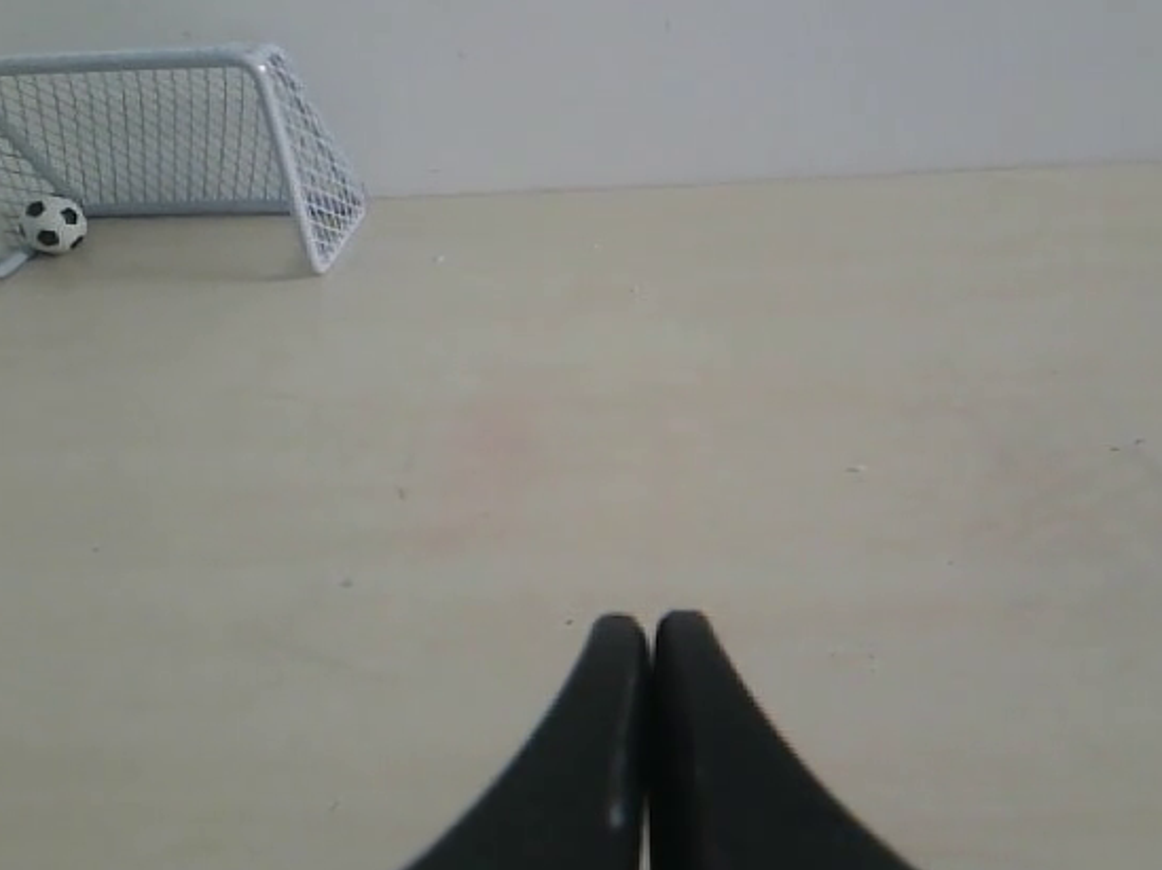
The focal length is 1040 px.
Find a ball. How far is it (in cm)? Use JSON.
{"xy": [56, 227], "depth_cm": 61.5}
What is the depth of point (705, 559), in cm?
38.8
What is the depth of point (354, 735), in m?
0.333
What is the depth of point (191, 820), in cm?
31.2
